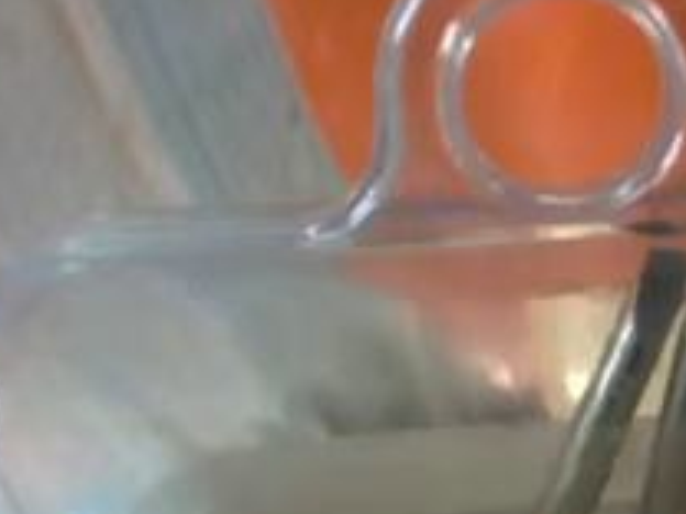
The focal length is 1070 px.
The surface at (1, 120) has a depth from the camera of 182 mm.
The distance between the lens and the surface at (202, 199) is 172 mm.
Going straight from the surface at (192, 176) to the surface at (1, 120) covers 33 mm.
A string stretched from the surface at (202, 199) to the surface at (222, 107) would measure 16 mm.
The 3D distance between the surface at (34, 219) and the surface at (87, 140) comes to 19 mm.
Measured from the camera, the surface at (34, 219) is 187 mm away.
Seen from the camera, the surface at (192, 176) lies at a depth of 171 mm.
